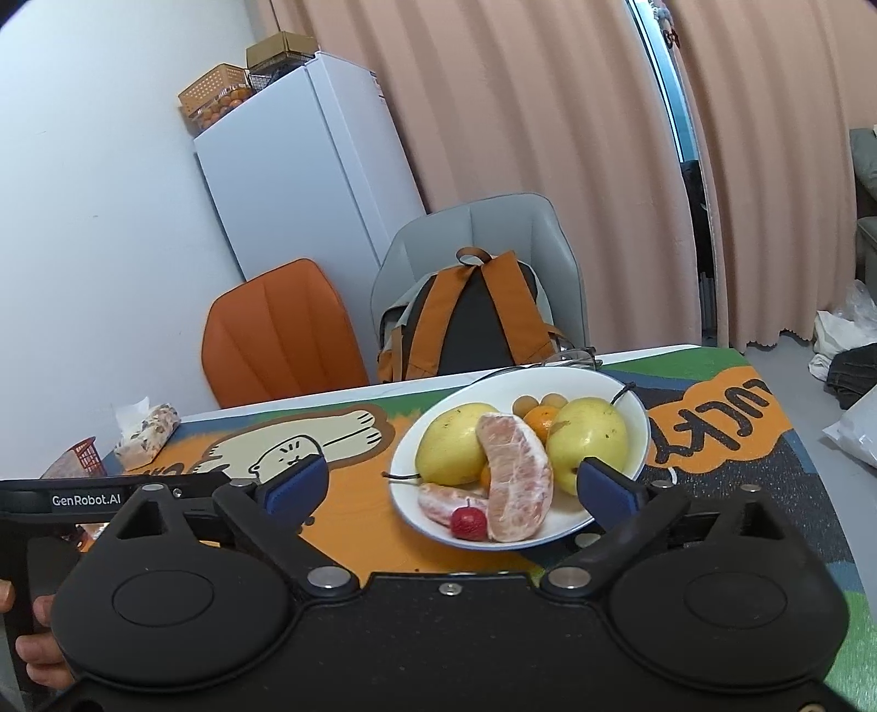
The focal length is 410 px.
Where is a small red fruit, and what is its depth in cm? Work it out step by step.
Position in the image: (467, 520)
Edge pixels: (450, 523), (487, 523)
Span in the image = 487 − 450 = 37 px
Actual span ≈ 2.4 cm
Depth = focal length × actual span ÷ span in the image = 410 × 2.4 ÷ 37 = 26.6 cm
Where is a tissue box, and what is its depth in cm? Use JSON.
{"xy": [141, 446], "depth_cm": 56.0}
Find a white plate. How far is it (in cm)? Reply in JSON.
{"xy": [504, 389], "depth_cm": 39.2}
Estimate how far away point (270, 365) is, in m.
1.127
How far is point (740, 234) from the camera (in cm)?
116.8
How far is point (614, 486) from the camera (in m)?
0.103
